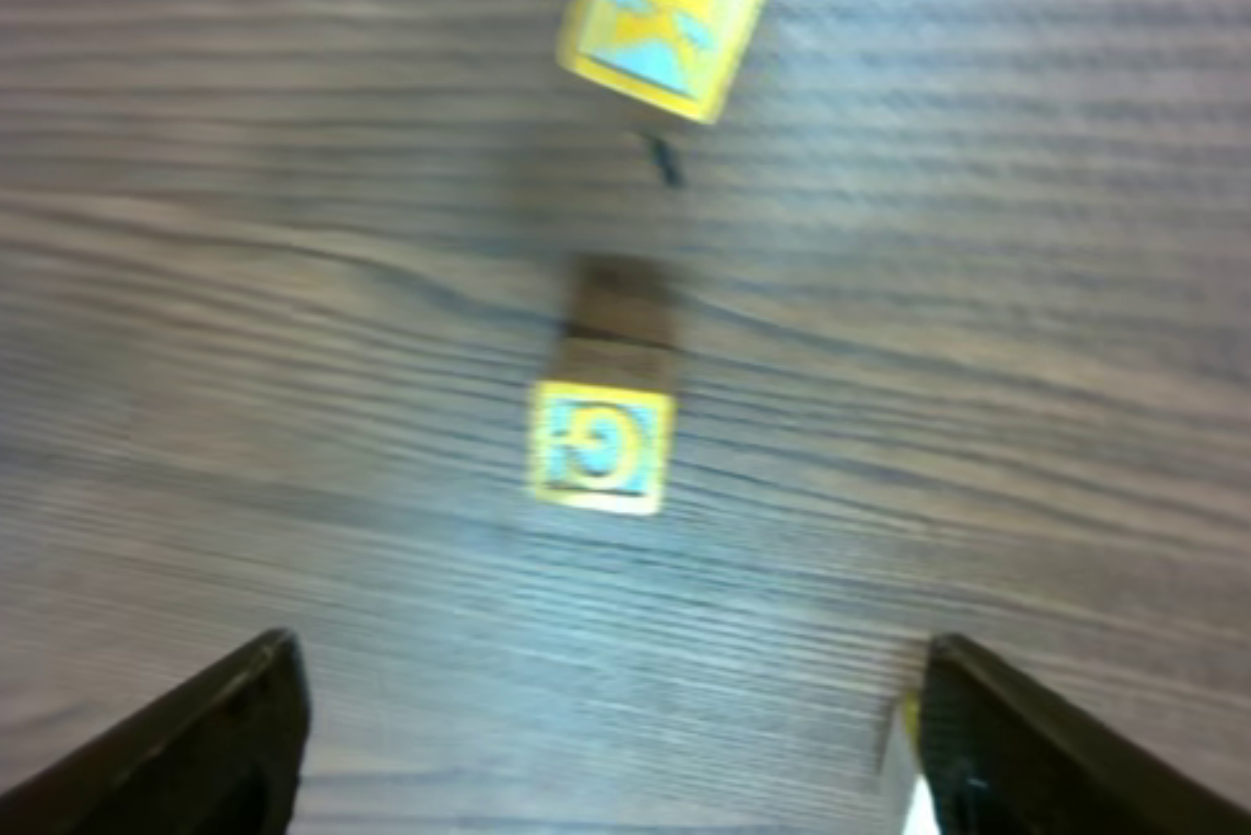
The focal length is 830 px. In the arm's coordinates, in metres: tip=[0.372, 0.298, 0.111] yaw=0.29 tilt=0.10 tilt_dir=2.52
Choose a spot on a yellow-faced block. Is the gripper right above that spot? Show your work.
Yellow-faced block: pixel (602, 399)
Where the gripper would land: (635, 398)
Offset right in the picture: about -0.008 m
Offset up in the picture: about -0.001 m
Picture right, in the arm's axes = (cos(yaw), sin(yaw)) = (cos(0.29), sin(0.29)) = (0.958, 0.286)
Picture up, in the arm's axes = (-sin(yaw), cos(yaw)) = (-0.286, 0.958)
Move = offset right * picture right + offset up * picture up = -0.008 * (0.958, 0.286) + (-0.001) * (-0.286, 0.958) = (-0.007, -0.003) m
Goal = tip + move = (0.372, 0.298) + (-0.007, -0.003) = (0.365, 0.295) m
Distance to move = sqrt((-0.007)^2 + (-0.003)^2) = 0.008 m
Lined up (within 0.02 m)? 0.008 < 0.02, so yes
